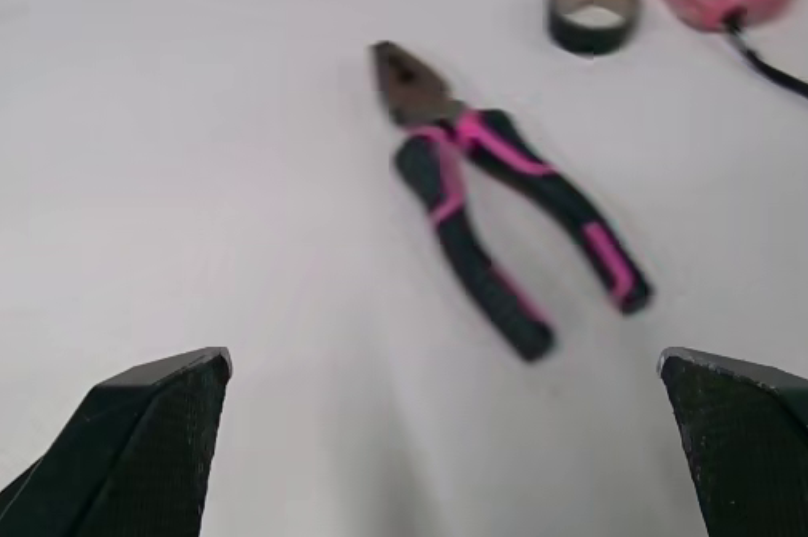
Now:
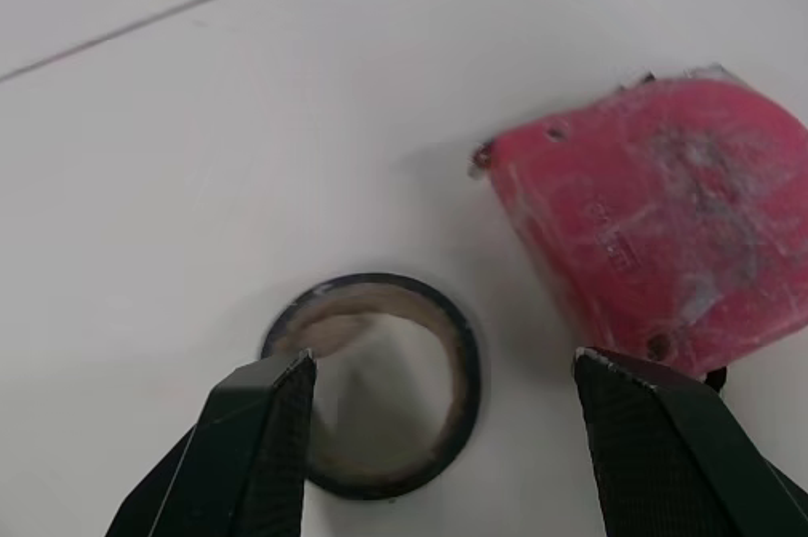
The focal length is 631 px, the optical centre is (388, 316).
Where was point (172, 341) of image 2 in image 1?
[495, 4]
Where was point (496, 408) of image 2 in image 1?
[636, 27]
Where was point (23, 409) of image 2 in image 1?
[430, 19]
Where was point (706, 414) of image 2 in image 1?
on the gripper
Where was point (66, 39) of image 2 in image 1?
out of view
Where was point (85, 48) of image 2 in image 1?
out of view
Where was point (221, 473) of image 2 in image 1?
on the gripper
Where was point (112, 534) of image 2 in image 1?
on the gripper
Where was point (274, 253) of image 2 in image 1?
out of view
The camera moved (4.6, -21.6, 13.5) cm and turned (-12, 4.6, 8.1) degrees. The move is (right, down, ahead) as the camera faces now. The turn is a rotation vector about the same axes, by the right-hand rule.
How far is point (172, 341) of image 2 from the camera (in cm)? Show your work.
In image 1: (495, 4)
Lens distortion: small
With the camera's turn undone = (495, 4) rotated by (12, -4.6, -8.1) degrees = (394, -189)
Shift in y = -189 - 341 = -530 px
Pixels from centre = -189 - 316 = -505 px
Depth = (focal length * move down - pixels from centre * move ahead) / shift = (631 * (-21.6) - (-505) * 13.5) / (-530) = (-13629.6 - (-6817.5)) / (-530) = -6812.1 / (-530) = 12.9 cm
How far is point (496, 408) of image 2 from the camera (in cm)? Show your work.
In image 1: (636, 27)
Lens distortion: small
With the camera's turn undone = (636, 27) rotated by (12, -4.6, -8.1) degrees = (551, -175)
Shift in y = -175 - 408 = -583 px
Pixels from centre = -175 - 316 = -491 px
Depth = (focal length * move down - pixels from centre * move ahead) / shift = (631 * (-21.6) - (-491) * 13.5) / (-583) = (-13629.6 - (-6628.5)) / (-583) = -7001.1 / (-583) = 12.0 cm
